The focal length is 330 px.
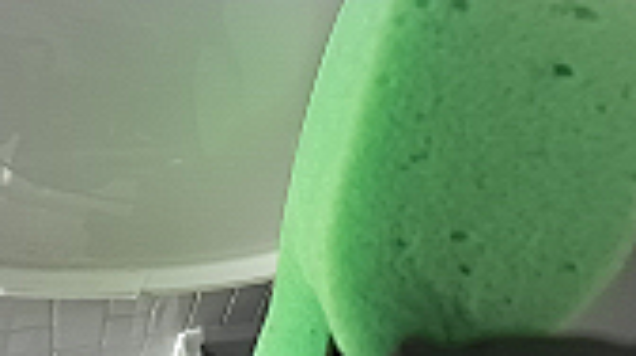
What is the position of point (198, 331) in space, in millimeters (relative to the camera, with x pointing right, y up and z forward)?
(-259, -353, 775)

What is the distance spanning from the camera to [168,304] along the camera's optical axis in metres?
0.715

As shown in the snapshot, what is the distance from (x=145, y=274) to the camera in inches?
9.63

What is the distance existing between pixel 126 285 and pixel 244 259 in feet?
0.280

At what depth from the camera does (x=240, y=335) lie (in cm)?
79.8

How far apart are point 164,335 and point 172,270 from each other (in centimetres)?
63.6

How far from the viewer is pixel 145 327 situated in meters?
0.732

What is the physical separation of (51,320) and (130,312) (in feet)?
0.449

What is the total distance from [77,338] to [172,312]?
0.189 meters

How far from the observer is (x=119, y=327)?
0.705 metres

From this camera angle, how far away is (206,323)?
77.7cm

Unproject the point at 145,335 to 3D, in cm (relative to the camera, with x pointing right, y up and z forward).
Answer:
(-37.0, -34.9, 74.5)

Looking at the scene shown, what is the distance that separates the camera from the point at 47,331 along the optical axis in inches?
25.48

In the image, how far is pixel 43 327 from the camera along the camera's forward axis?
2.100ft

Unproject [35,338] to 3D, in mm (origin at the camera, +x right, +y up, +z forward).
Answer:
(-539, -312, 647)

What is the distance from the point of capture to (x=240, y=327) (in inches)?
31.88
